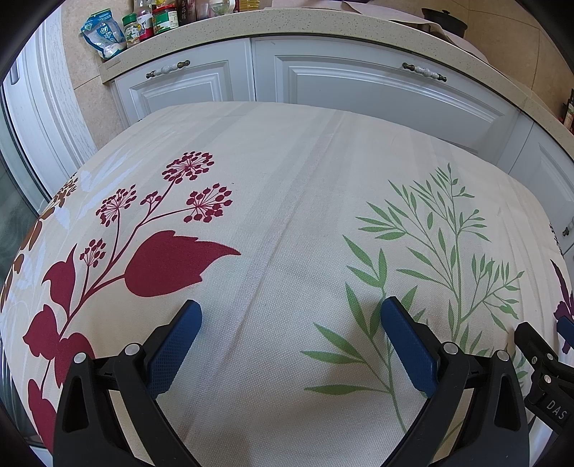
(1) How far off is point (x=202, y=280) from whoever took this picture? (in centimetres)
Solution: The depth is 12.1 centimetres.
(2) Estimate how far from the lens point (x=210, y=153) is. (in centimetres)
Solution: Maybe 20.4 centimetres.
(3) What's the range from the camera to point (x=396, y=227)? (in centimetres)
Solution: Maybe 14.2 centimetres.
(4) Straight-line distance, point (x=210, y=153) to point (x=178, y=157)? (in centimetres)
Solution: Just about 3.9 centimetres.
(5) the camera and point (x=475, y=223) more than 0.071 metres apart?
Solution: Yes
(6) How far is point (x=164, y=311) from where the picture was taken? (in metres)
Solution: 0.108 metres, roughly.
